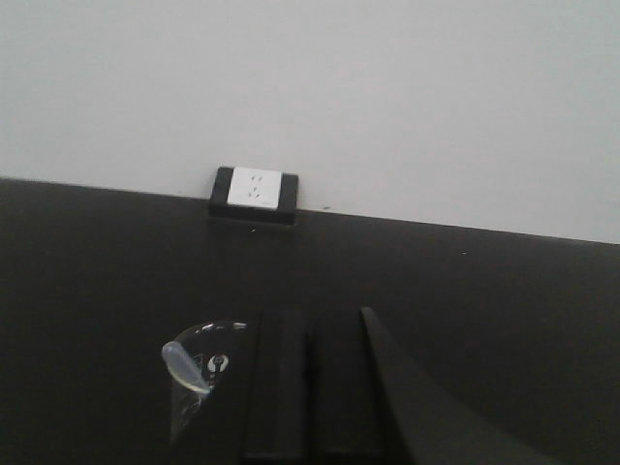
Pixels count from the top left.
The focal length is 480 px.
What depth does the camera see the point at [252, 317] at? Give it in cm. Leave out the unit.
53.8
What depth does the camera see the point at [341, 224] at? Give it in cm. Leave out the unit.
84.2
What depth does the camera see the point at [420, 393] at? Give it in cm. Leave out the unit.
7.9
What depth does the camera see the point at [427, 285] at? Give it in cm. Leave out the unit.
65.7
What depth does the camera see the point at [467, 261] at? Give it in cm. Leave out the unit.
74.7
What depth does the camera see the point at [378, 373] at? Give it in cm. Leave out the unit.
8.6
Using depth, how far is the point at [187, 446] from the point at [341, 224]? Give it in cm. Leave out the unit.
77.7
